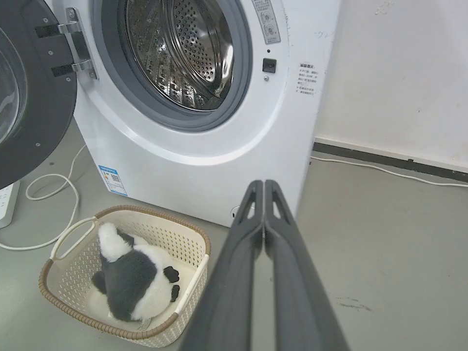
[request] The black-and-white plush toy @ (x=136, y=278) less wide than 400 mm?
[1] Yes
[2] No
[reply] [1]
